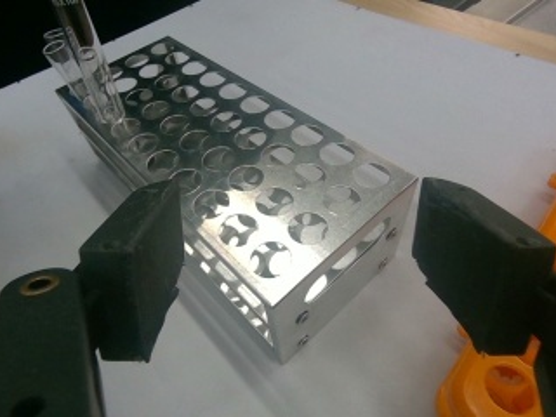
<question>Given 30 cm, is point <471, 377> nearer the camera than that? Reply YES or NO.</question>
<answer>YES</answer>
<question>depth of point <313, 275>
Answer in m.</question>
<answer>About 0.166 m.</answer>
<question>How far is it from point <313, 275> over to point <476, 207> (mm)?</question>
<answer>Around 92 mm.</answer>
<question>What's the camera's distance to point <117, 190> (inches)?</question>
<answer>Depth: 12.1 in.</answer>
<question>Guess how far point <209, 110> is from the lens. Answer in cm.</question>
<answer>24.1 cm, roughly.</answer>
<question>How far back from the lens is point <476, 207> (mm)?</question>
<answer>Roughly 84 mm from the viewpoint.</answer>
